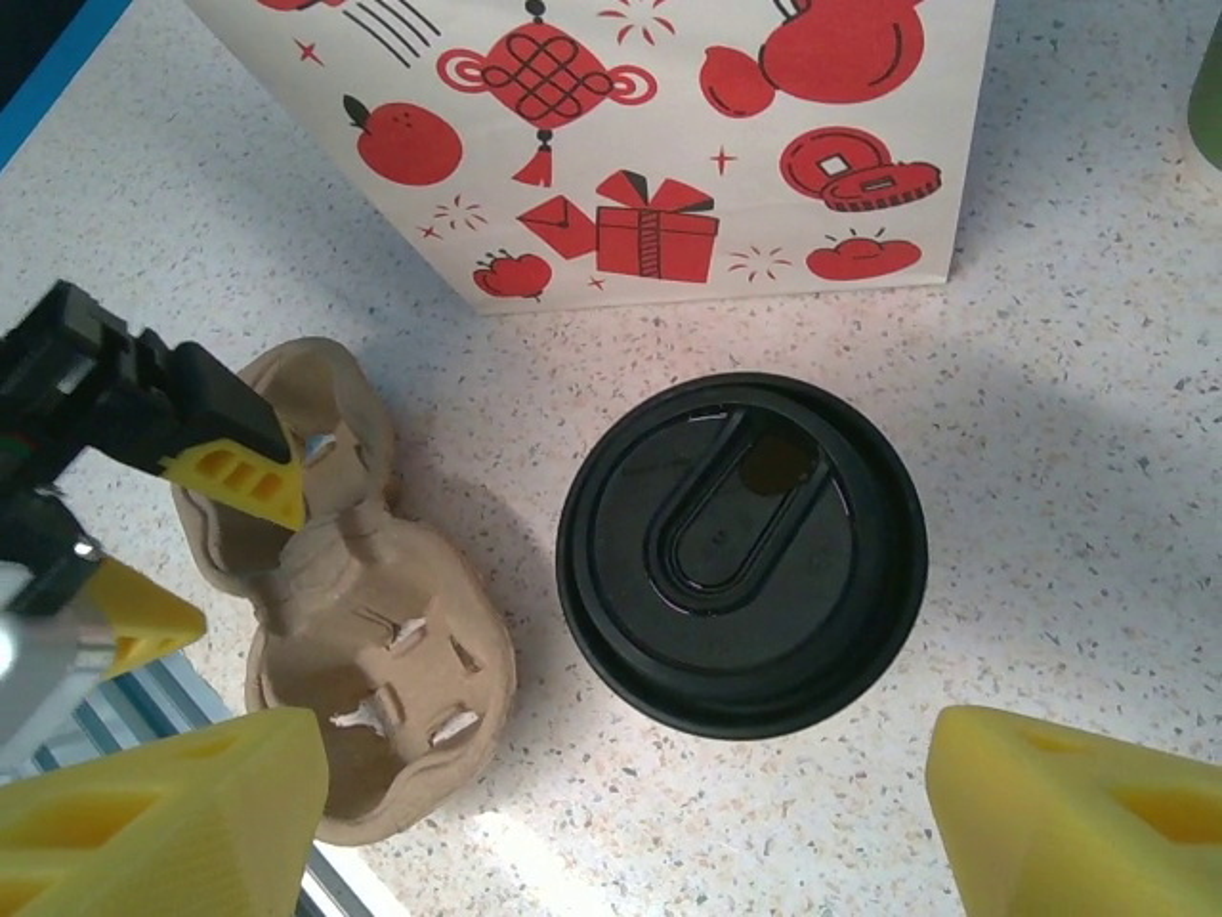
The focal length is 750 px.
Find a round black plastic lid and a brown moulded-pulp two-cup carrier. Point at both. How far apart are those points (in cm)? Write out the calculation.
Round black plastic lid: pixel (741, 551), depth ~ 16.9 cm
Brown moulded-pulp two-cup carrier: pixel (373, 593), depth ~ 30.1 cm
Difference across the image ~ 13.0 cm
Depth difference = 30.1 - 16.9 = 13.2 cm
Distance = sqrt(difference across the image**2 + depth difference**2) = sqrt(13.0**2 + 13.2**2) = 18.5 cm
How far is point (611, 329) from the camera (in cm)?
33.6
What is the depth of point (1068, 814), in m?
0.066
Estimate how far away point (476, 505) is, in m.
0.332
